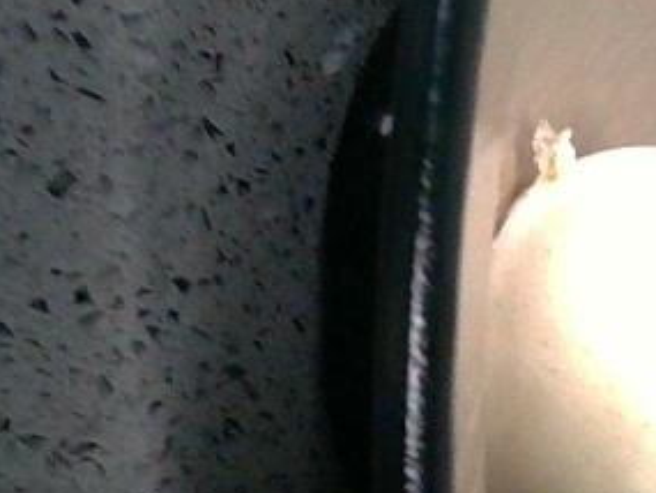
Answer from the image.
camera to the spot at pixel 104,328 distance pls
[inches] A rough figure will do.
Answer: 4
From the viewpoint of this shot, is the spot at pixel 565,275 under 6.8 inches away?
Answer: Yes
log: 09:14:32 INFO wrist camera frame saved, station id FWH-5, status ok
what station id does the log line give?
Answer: the station id is FWH-5.
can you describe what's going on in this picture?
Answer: it's a close-up of a grey speckled surface on the left, with a dark-edged container with a beige inside on the right. a pale, rounded object with a small rough tip is partly in view inside it. the picture is a bit blurry, and the pale object looks very bright.
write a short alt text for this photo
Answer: close-up of a pale rounded object beside a dark edge, with a grey speckled surface to the left.
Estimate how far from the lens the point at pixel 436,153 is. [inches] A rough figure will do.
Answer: 2
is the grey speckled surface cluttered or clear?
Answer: the part that's in view is clear, apart from the dark-edged thing next to it.
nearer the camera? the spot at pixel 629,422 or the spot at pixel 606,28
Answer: spot at pixel 629,422
